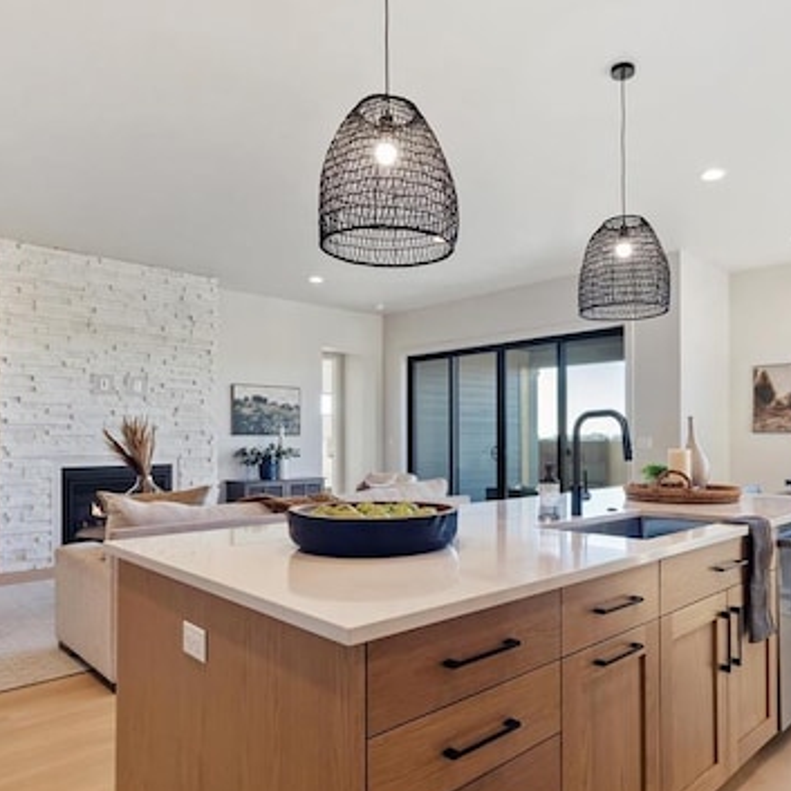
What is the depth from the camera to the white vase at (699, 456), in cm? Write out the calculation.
Edges: (692, 416), (701, 487)
Physical size parallel to the image plane ≈ 33.1 cm
Apparent size = √((701 - 692)² + (487 - 416)²) = 72 px
Focal length ≈ 640 px
Distance = focal length × physical size / apparent size = 640 × 33.1 / 72 = 294.2 cm
